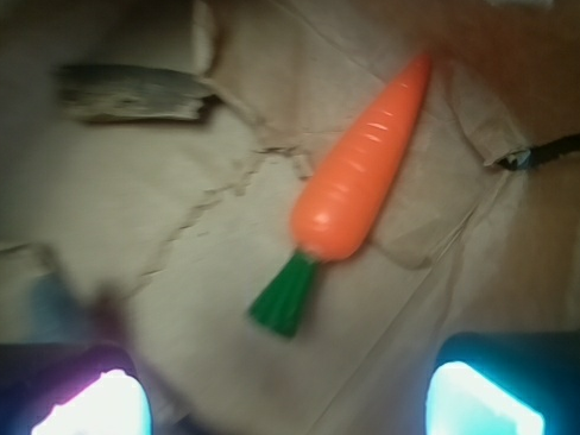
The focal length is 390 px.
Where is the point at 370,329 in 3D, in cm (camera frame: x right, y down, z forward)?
(3.2, 4.5, 15.7)

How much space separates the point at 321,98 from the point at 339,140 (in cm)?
2.9

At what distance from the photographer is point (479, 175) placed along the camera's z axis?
16.5 centimetres

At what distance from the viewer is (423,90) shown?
16.4 centimetres

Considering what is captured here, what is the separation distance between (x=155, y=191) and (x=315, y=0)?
106 mm

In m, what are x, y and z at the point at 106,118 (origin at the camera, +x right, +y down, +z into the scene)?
(-0.075, -0.041, 0.157)

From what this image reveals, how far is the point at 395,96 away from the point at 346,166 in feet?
0.125

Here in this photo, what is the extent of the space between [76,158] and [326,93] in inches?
4.36

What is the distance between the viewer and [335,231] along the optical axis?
141 millimetres

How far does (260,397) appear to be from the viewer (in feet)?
0.495

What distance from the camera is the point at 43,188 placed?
159mm

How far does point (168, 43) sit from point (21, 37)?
56 millimetres

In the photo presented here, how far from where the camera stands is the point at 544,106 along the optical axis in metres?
0.128

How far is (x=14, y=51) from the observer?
0.460ft

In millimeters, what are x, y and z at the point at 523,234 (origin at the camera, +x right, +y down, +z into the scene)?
(85, 6, 141)

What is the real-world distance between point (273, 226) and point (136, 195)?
2.35 inches

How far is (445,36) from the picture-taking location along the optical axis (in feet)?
0.502

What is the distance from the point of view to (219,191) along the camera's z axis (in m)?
0.165
